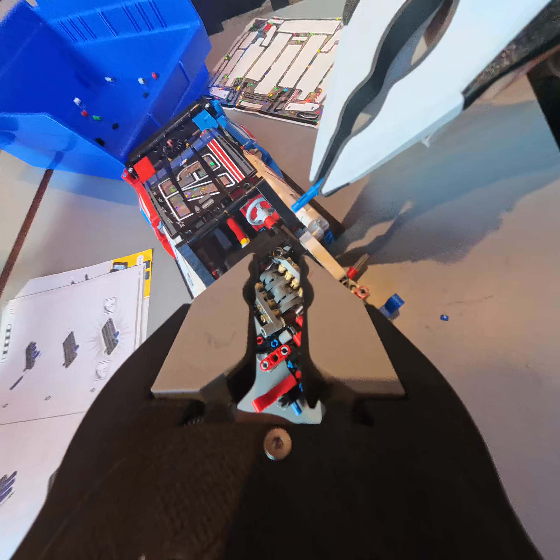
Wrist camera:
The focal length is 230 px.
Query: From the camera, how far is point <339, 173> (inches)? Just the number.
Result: 4.6
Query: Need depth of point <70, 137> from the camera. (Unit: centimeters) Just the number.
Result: 22.8
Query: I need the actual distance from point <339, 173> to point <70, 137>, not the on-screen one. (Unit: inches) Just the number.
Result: 10.7
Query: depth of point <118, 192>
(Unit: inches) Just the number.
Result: 11.9
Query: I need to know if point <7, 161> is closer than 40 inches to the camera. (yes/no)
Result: yes
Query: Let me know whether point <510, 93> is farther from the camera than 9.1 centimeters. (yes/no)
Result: yes
